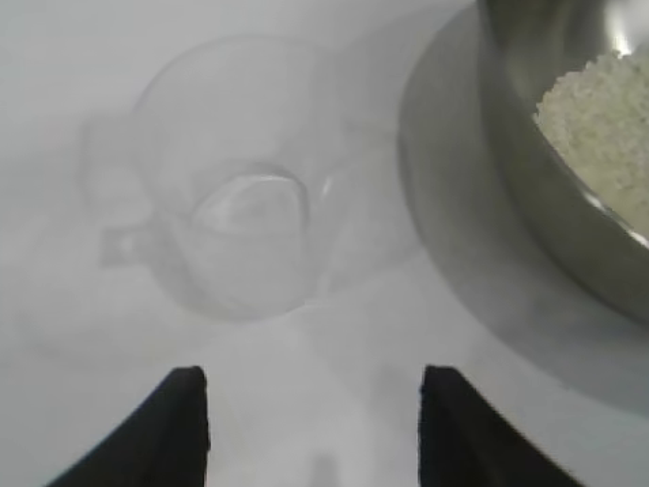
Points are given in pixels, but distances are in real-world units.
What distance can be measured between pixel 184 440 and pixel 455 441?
0.128 ft

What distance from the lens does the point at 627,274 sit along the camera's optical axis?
19.8 cm

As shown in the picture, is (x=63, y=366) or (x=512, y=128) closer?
(x=512, y=128)

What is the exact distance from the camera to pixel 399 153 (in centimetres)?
29.1

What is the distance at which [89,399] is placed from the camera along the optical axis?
9.43 inches

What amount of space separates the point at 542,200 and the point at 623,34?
14.3cm

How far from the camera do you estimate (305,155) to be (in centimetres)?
28.8

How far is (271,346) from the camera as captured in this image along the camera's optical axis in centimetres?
25.2

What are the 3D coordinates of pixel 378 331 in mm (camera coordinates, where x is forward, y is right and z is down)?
(257, 20, 32)

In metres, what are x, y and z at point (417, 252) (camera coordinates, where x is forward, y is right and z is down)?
(0.272, 0.036, 0.003)

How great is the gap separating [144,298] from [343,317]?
0.240 feet

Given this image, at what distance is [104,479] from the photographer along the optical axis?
0.083 metres

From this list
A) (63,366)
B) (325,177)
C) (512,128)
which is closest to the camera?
(512,128)

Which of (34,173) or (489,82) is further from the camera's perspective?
(34,173)

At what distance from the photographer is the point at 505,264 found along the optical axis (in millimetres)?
272

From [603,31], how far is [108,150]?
0.217 meters

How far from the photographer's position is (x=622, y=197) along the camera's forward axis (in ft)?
0.913

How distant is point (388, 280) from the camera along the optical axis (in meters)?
0.266

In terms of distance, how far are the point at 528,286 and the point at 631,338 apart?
41 millimetres

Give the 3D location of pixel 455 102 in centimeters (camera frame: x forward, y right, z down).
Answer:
(30.4, 5.6, -6.0)

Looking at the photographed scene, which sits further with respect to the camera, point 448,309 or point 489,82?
point 448,309

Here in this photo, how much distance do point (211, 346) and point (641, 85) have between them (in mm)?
213

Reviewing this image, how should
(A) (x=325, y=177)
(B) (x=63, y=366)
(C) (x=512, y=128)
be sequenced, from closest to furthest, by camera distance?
(C) (x=512, y=128)
(B) (x=63, y=366)
(A) (x=325, y=177)
